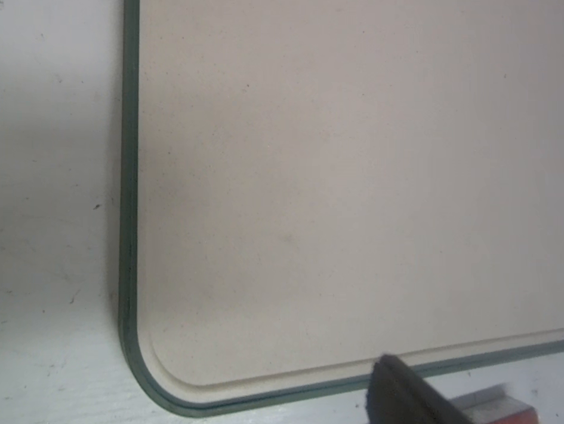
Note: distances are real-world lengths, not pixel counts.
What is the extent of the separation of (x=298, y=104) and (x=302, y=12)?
0.047m

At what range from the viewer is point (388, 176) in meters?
0.240

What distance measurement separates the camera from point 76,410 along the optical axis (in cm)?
15.3

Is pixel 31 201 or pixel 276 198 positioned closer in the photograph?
pixel 31 201

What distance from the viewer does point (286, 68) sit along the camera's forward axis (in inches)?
8.03

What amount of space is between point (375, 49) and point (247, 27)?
3.18 inches

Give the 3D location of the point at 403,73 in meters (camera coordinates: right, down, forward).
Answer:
(0.068, -0.076, 0.248)

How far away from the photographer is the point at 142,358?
0.545 feet

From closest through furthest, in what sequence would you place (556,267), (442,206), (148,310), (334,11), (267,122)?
(148,310), (267,122), (334,11), (442,206), (556,267)

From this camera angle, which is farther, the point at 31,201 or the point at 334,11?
the point at 334,11

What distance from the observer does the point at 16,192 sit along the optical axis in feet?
0.451

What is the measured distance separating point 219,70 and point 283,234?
0.262 feet

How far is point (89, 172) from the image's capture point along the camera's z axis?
153 mm

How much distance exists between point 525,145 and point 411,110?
98 mm

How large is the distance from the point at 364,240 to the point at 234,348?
8.6 centimetres

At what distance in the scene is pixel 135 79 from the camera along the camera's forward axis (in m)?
0.162

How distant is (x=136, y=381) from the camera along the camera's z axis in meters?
0.166

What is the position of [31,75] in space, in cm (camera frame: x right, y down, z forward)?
(-10.1, -5.1, 13.9)

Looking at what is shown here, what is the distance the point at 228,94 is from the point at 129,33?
0.174 feet

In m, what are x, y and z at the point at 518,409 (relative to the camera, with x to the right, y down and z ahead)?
(0.122, 0.097, 0.275)

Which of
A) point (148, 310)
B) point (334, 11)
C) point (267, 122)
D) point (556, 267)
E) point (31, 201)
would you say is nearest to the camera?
point (31, 201)

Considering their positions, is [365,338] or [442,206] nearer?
[365,338]

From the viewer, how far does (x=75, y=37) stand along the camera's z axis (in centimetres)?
14.8
